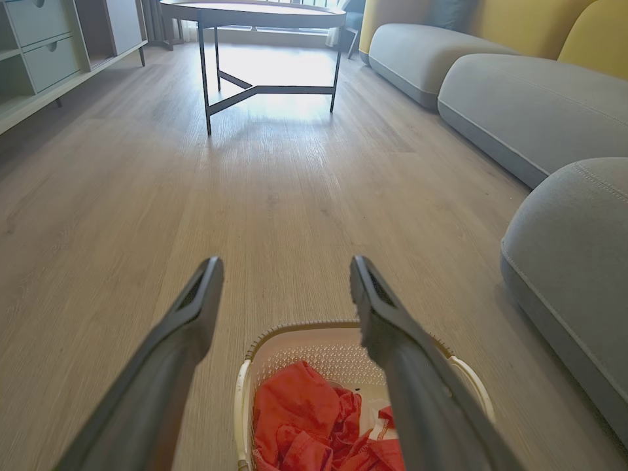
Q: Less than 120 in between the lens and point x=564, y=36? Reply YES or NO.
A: YES
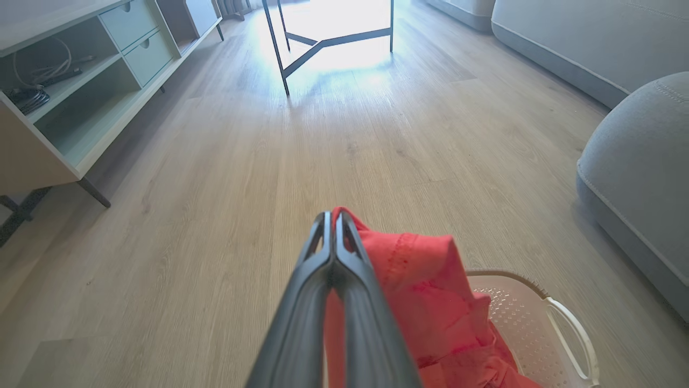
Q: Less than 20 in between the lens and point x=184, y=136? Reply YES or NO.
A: NO
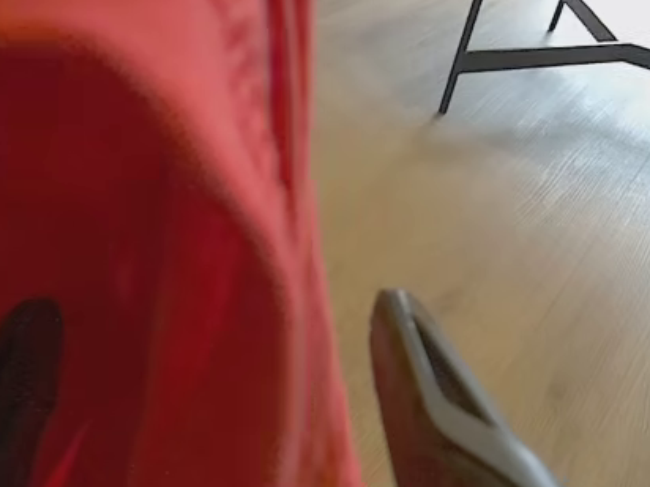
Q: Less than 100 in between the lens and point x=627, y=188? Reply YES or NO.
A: YES
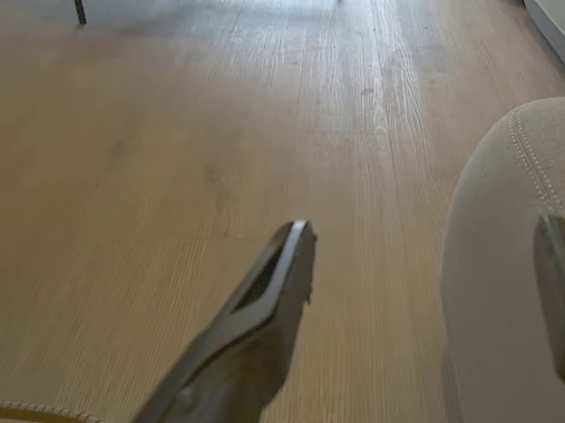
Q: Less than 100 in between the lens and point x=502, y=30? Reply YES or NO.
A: YES
